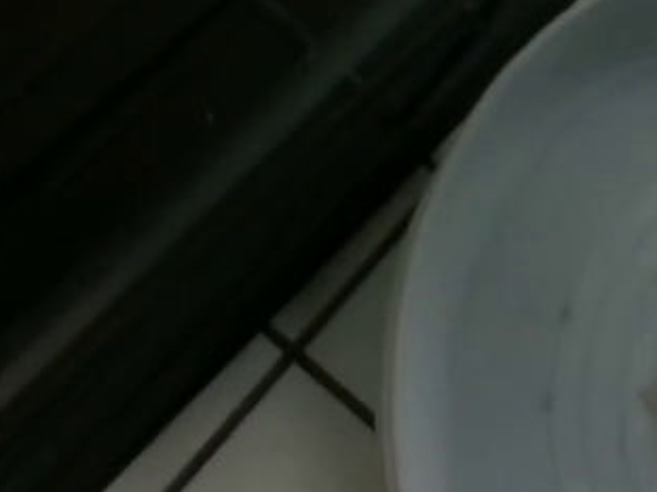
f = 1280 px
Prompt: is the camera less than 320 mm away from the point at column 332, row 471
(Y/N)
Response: Y

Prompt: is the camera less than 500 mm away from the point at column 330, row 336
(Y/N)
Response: Y

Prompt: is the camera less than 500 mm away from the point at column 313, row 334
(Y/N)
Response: Y

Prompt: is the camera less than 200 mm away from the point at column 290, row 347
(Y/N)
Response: N

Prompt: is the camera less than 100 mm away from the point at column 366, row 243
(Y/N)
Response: N

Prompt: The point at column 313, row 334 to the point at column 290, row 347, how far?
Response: 5 mm

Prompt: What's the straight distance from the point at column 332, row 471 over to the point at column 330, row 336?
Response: 26 mm

